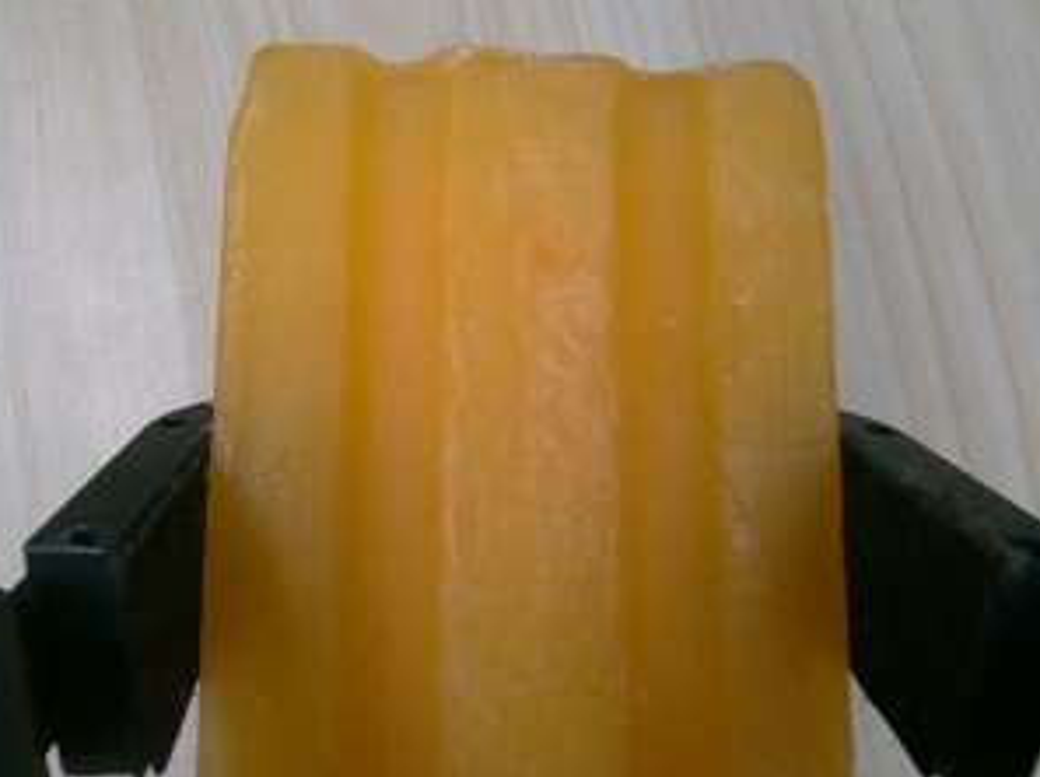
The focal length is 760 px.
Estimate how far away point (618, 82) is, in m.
0.09
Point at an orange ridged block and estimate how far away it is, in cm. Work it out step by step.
Pixel: (527, 589)
Edges: (218, 427), (835, 427)
Apparent size = 835 − 218 = 617 px
True size ≈ 6.5 cm
Depth = focal length × true size / apparent size = 760 × 6.5 / 617 = 8.0 cm
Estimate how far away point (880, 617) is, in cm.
7.8
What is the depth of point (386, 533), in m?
0.08
